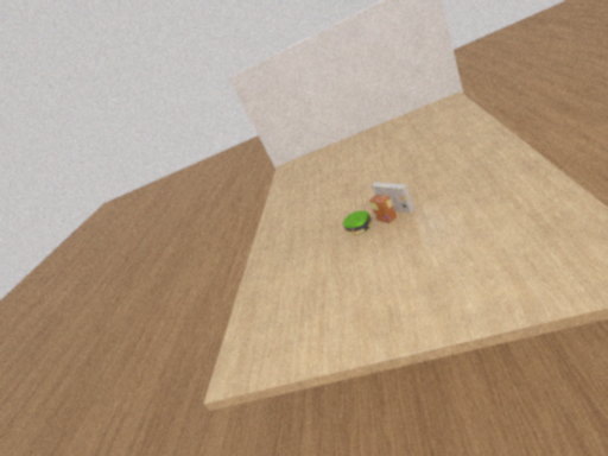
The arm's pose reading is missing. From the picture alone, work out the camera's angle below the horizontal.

27 deg

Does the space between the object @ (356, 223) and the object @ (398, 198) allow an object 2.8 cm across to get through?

Yes

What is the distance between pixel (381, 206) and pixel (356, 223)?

9.0 cm

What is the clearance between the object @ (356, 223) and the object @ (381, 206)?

1.3 cm

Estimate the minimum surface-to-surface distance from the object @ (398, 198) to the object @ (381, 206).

2.3 cm

